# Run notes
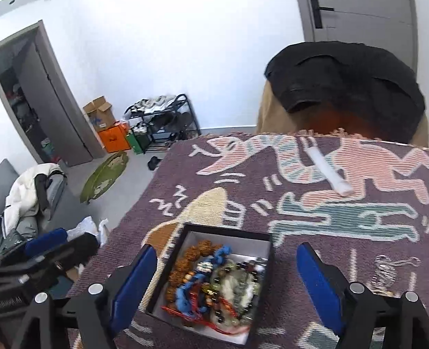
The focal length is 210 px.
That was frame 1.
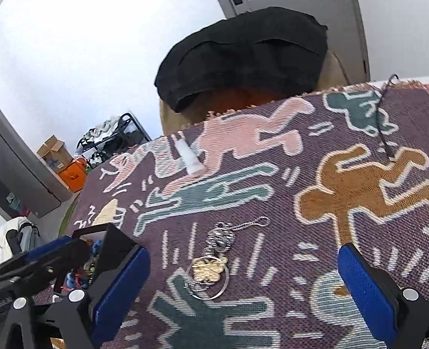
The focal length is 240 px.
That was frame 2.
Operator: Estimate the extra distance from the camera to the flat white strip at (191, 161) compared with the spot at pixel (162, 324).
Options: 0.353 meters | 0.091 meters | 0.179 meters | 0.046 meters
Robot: 0.179 meters
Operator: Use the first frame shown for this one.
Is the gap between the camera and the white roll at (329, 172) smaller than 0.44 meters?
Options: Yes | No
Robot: Yes
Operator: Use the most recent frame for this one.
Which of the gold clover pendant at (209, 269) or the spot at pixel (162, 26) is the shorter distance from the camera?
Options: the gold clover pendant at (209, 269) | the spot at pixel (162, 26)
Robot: the gold clover pendant at (209, 269)
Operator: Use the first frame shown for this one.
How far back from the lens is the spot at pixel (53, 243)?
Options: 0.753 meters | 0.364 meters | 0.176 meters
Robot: 0.176 meters
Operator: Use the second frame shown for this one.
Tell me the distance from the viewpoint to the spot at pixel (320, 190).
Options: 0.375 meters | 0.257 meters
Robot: 0.257 meters
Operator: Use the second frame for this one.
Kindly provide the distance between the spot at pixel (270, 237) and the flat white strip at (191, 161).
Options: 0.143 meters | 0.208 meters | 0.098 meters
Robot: 0.208 meters
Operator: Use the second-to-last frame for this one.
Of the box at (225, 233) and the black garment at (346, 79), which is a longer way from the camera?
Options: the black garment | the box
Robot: the black garment
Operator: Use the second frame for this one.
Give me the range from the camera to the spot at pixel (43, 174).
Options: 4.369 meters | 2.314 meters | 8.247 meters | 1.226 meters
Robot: 2.314 meters
